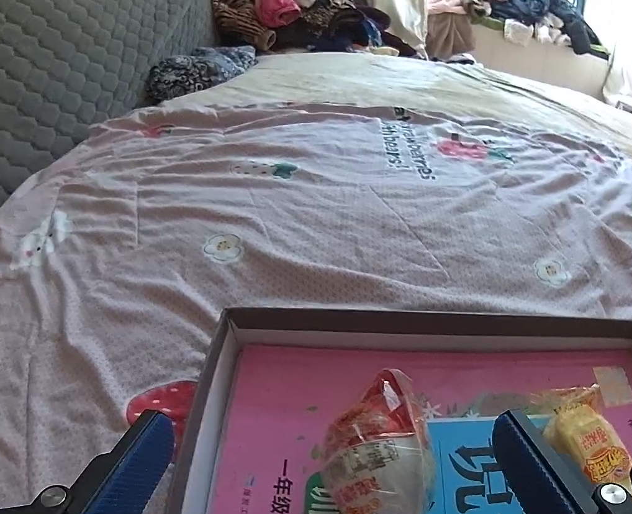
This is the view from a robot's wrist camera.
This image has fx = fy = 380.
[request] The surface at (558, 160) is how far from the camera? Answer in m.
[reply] 0.495
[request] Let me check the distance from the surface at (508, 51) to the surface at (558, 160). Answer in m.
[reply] 2.222
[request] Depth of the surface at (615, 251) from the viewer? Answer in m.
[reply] 0.307
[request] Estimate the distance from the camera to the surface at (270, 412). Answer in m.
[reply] 0.211
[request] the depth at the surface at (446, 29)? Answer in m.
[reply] 2.012
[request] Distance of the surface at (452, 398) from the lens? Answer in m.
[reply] 0.212
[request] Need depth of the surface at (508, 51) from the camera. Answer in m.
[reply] 2.086
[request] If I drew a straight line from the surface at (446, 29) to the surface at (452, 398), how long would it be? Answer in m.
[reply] 2.473
